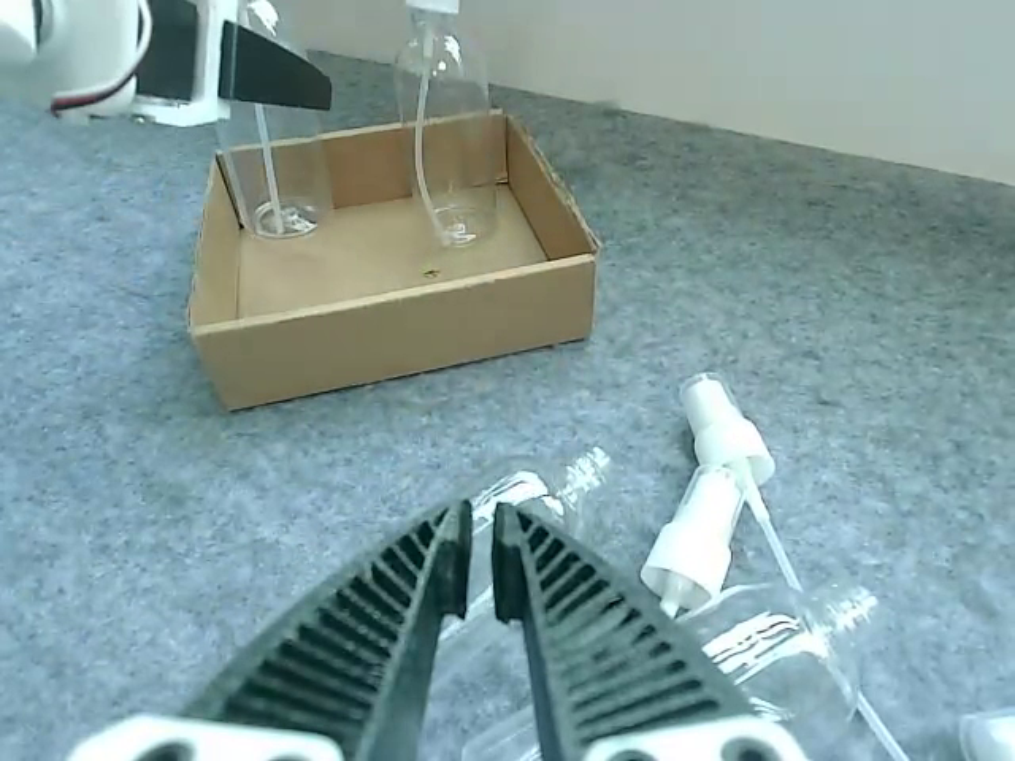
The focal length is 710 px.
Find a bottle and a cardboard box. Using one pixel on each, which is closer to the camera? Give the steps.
Bottle: at (441, 87), depth: about 31.0 cm
Cardboard box: at (463, 308), depth: about 27.6 cm
Compare the depths: 27.6 < 31.0
Answer: cardboard box
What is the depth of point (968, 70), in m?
0.359
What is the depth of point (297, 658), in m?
0.091
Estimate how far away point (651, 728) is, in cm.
7.9
